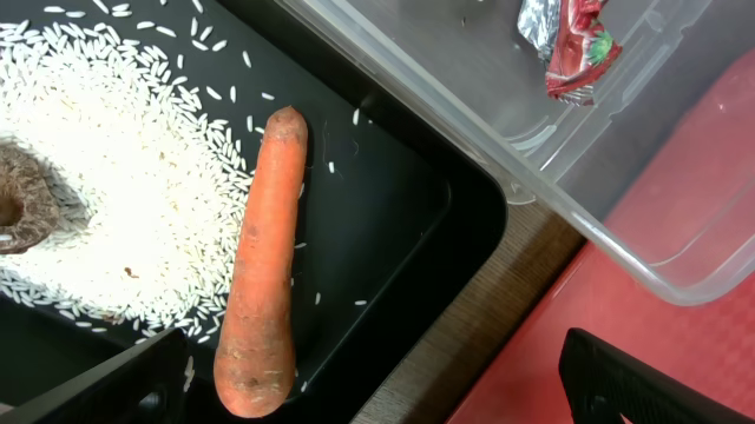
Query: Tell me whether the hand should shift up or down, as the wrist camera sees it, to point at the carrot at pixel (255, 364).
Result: down
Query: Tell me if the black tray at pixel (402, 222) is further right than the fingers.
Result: yes
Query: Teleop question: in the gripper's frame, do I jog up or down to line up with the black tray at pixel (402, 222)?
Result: down
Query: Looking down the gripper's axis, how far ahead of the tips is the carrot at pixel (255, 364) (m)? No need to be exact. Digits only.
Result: 0.05
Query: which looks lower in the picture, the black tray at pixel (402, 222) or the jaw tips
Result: the jaw tips
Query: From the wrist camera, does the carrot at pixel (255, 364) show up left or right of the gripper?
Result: left
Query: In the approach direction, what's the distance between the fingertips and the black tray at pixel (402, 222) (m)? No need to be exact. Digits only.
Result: 0.11
